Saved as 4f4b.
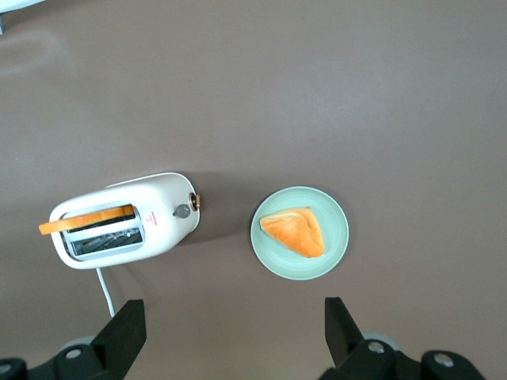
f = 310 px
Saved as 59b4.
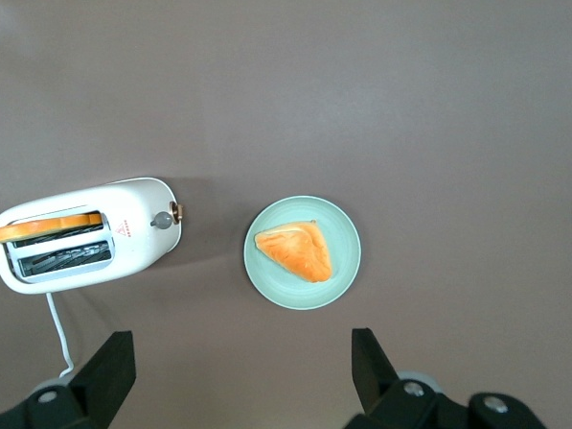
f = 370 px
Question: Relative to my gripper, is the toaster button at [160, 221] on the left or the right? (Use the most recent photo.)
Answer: left

